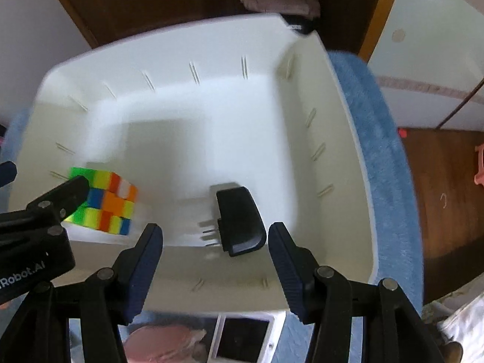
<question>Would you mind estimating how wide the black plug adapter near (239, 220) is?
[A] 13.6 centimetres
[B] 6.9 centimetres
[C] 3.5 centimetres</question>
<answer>C</answer>
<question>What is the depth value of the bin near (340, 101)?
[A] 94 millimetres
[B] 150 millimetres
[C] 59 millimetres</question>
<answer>B</answer>
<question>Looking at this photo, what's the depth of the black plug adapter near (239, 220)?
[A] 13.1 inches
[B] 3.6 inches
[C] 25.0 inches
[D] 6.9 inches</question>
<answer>D</answer>
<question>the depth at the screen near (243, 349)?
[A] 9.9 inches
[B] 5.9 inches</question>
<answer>B</answer>
